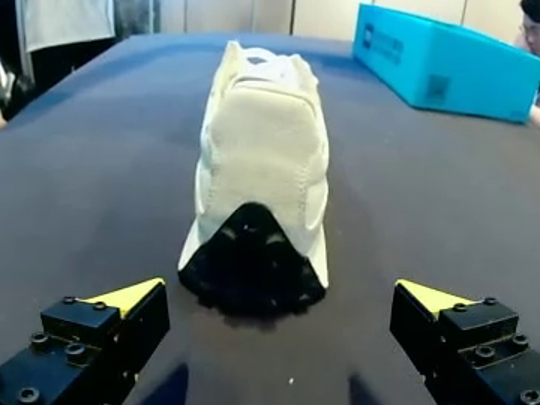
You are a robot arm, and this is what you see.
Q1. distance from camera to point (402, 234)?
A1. 23.4cm, roughly.

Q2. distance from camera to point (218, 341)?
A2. 16.1cm, roughly.

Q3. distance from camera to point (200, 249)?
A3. 16.1cm, roughly.

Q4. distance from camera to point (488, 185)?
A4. 29.4cm, roughly.

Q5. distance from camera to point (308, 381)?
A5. 14.5cm, roughly.

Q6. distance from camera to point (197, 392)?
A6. 13.6cm, roughly.

